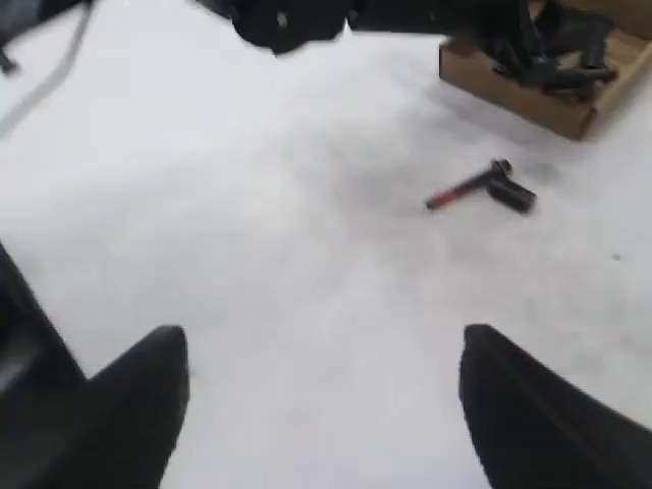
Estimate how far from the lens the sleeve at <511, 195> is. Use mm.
It's 396mm away.

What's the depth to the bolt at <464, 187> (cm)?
The depth is 41.6cm.

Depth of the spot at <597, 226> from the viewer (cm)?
Estimated at 39.1cm.

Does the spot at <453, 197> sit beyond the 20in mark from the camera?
No

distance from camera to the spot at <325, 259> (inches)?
That's 15.8in.

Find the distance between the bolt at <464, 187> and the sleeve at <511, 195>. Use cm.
They're about 3.8cm apart.

